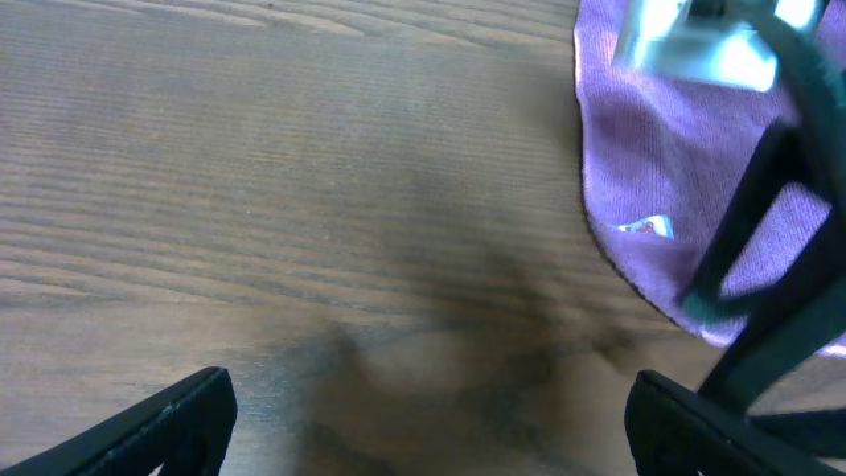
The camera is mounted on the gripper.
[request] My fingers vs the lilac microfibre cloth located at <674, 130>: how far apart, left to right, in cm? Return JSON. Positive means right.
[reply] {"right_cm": 14.5}
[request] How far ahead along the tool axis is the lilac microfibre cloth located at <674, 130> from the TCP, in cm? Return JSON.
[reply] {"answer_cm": 18.0}
